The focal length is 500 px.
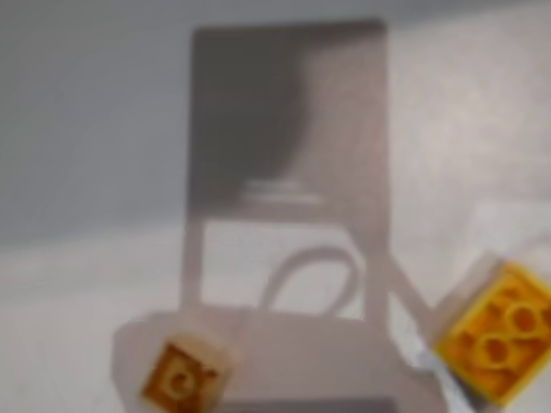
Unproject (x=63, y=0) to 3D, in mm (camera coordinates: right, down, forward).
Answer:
(-75, -73, 179)

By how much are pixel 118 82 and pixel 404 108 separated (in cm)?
9.5

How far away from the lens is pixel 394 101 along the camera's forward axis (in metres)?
0.148

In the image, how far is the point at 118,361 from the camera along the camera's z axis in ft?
0.523

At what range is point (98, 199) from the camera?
0.168 metres

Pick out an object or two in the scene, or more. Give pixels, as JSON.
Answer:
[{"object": "small squarish brick", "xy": [183, 380]}, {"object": "larger yellow brick", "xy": [511, 333]}]

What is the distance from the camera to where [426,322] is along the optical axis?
0.463ft

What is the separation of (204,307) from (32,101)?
0.316 feet

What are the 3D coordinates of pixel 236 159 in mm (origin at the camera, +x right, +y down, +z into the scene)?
(-12, -15, 157)

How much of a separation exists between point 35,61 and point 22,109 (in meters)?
0.018

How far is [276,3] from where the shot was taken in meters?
0.162

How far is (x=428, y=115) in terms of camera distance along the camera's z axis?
0.479 ft

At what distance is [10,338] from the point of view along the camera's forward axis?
17.2 centimetres

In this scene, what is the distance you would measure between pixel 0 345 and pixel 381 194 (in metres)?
0.138

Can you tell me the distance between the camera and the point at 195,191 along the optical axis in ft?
0.522
